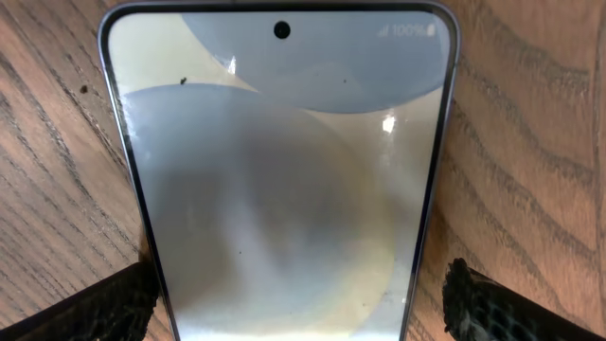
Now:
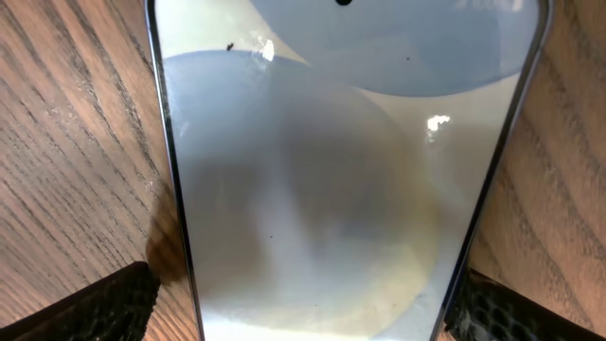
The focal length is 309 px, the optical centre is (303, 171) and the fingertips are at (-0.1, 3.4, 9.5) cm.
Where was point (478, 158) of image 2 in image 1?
[420, 159]
